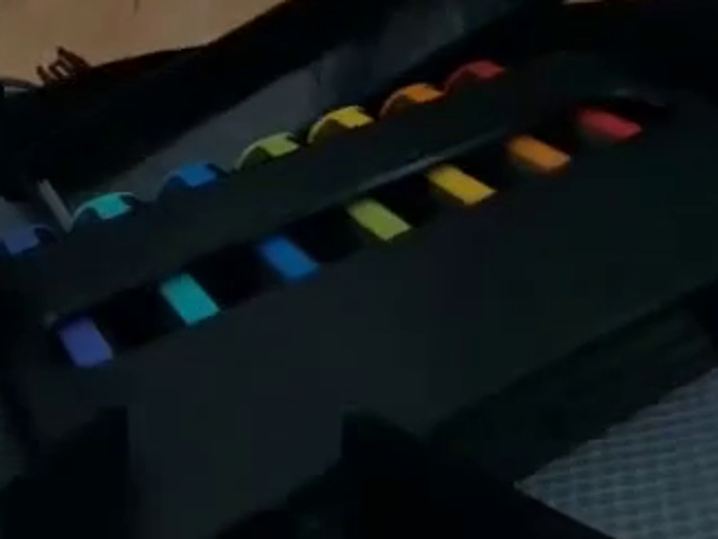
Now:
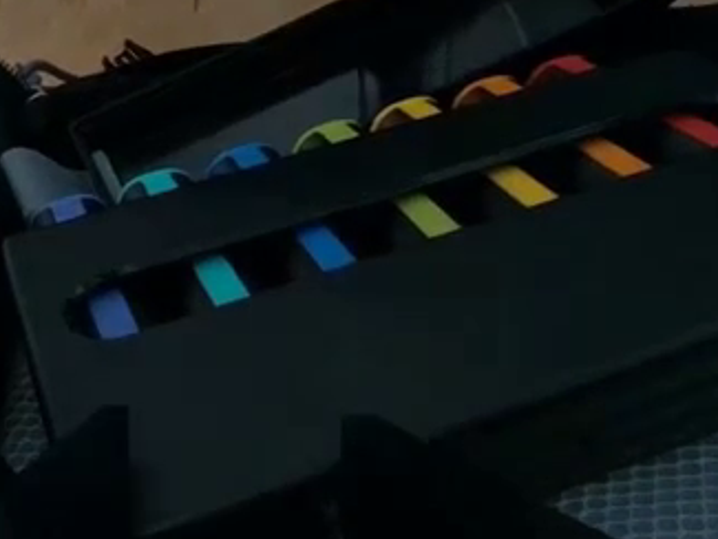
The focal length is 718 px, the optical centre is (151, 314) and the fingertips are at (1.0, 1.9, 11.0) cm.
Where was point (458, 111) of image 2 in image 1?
[387, 118]
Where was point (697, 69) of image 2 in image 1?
[594, 67]
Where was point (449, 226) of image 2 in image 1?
[400, 228]
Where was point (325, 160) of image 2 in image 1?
[273, 171]
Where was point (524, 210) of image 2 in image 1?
[465, 208]
